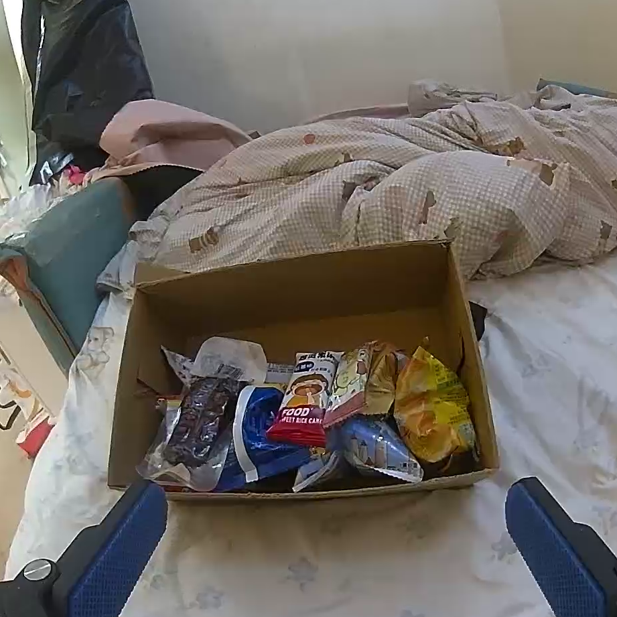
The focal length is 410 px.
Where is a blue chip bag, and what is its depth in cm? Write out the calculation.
Location: (253, 458)
Edges: (237, 397), (266, 478)
Apparent span = √((266 - 237)² + (478 - 397)²) = 86 px
Actual span ≈ 6.5 cm
Distance from the camera = focal length · actual span / apparent span = 410 · 6.5 / 86 = 31.0 cm
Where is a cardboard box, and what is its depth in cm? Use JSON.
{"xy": [402, 295], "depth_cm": 37.7}
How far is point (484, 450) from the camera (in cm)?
26.5
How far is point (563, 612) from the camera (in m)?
0.069
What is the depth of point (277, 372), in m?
0.374
